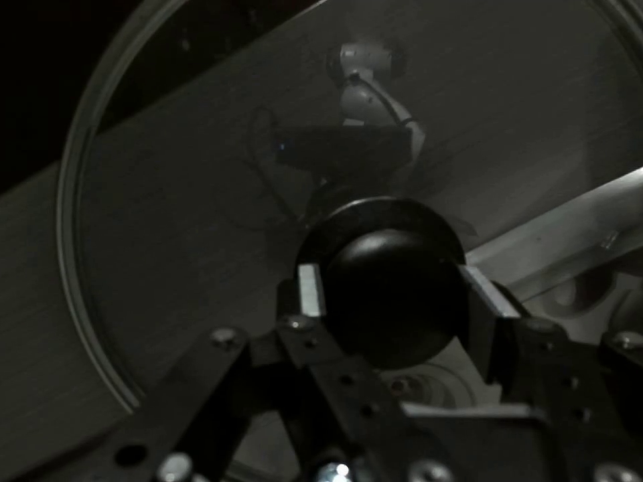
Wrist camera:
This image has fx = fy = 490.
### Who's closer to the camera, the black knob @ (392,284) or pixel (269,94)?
The black knob @ (392,284), I think.

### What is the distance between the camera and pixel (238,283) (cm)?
That's 21 cm.

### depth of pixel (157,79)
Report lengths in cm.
18 cm or so.

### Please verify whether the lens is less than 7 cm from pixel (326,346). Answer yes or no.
No

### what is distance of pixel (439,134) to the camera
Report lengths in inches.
Around 8 in.

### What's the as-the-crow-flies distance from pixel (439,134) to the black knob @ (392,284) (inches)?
~3 in

